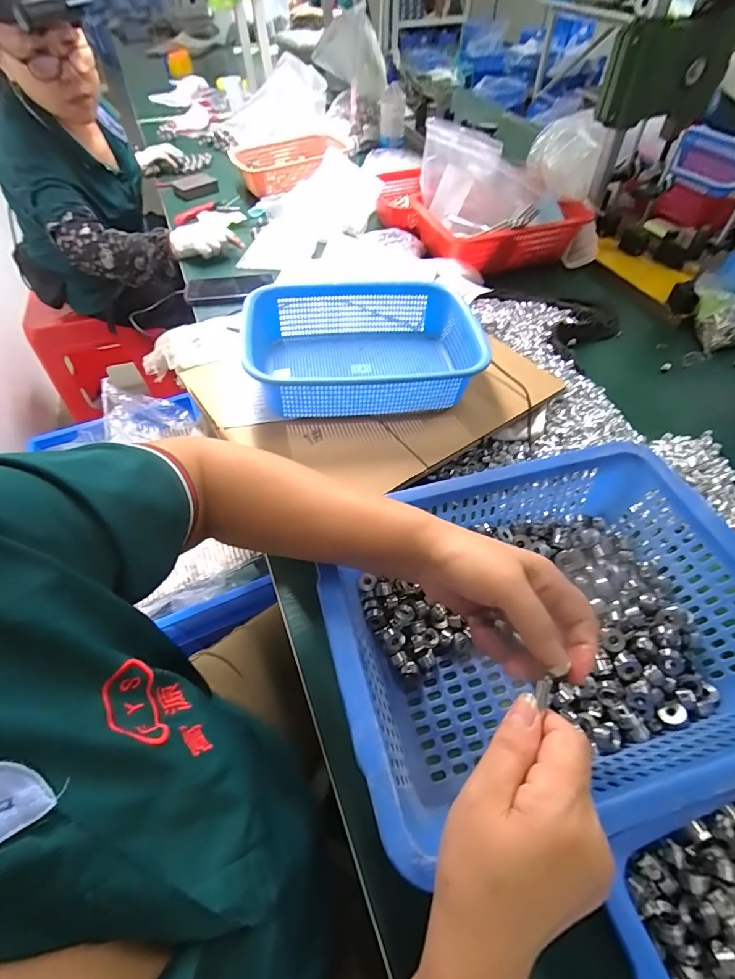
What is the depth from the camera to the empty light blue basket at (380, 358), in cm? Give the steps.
Edges: (242, 350), (490, 350)
True span across the view ≈ 31.5 cm
Span in pixels = 490 - 242 = 248 px
Focal length ≈ 420 px
Distance from the camera = focal length × true span / span in pixels = 420 × 31.5 / 248 = 53.3 cm
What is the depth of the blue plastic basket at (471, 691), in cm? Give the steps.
Edges: (338, 686), (734, 587)
True span across the view ≈ 36.3 cm
Span in pixels = √((734 - 338)² + (686 - 587)²) = 408 px
Distance from the camera = focal length × true span / span in pixels = 420 × 36.3 / 408 = 37.4 cm
